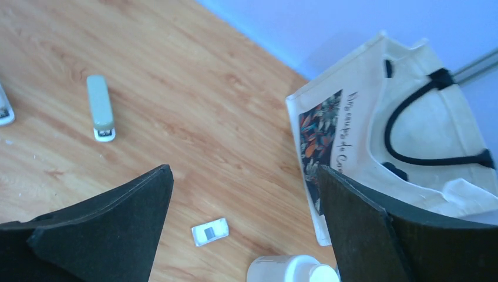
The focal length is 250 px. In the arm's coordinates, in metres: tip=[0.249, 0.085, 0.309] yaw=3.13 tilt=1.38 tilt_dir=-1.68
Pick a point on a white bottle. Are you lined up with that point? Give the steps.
White bottle: pixel (277, 268)
Where the gripper would land if lowered straight down: (162, 232)
Gap right in the picture ≈ 0.146 m
Gap up in the picture ≈ -0.051 m
Picture right, in the arm's axes = (cos(yaw), sin(yaw)) = (cos(3.13), sin(3.13)) = (-1.000, 0.012)
Picture up, in the arm's axes = (-sin(yaw), cos(yaw)) = (-0.012, -1.000)
Move = gap right · picture right + gap up · picture up = 0.146 · (-1.000, 0.012) + (-0.051) · (-0.012, -1.000) = (-0.145, 0.053) m
Target = tip + move = (0.249, 0.085) + (-0.145, 0.053) = (0.104, 0.138) m
Distance to move = √((-0.145)² + 0.053²) = 0.154 m
Lined up (within 0.02 m)? 0.154 ≥ 0.02, so no
